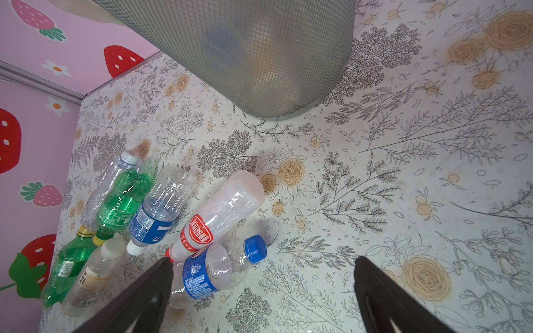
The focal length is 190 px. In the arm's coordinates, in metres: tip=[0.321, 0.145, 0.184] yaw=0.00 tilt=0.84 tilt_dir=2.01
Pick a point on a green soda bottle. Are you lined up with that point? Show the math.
Green soda bottle: at (132, 186)
Going straight down, the gripper lands at: (319, 237)
Error right in the picture ≈ -0.346 m
Error up in the picture ≈ 0.082 m
Picture right, in the arm's axes = (cos(yaw), sin(yaw)) = (cos(0.00), sin(0.00)) = (1.000, 0.000)
Picture up, in the arm's axes = (-sin(yaw), cos(yaw)) = (0.000, 1.000)
Move = error right × picture right + error up × picture up = -0.346 × (1.000, 0.000) + 0.082 × (0.000, 1.000) = (-0.346, 0.082) m
New position = tip + move = (0.321, 0.145) + (-0.346, 0.082) = (-0.025, 0.227) m
Length of the move = √((-0.346)² + 0.082²) = 0.356 m
Lined up (within 0.02 m)? 0.356 ≥ 0.02, so no
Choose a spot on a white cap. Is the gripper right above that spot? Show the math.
White cap: at (113, 247)
Going straight down, the gripper lands at: (319, 237)
Error right in the picture ≈ -0.395 m
Error up in the picture ≈ -0.028 m
Picture right, in the arm's axes = (cos(yaw), sin(yaw)) = (cos(0.00), sin(0.00)) = (1.000, 0.000)
Picture up, in the arm's axes = (-sin(yaw), cos(yaw)) = (0.000, 1.000)
Move = error right × picture right + error up × picture up = -0.395 × (1.000, 0.000) + (-0.028) × (0.000, 1.000) = (-0.395, -0.028) m
New position = tip + move = (0.321, 0.145) + (-0.395, -0.028) = (-0.074, 0.117) m
Length of the move = √((-0.395)² + (-0.028)²) = 0.396 m
Lined up (within 0.02 m)? 0.396 ≥ 0.02, so no
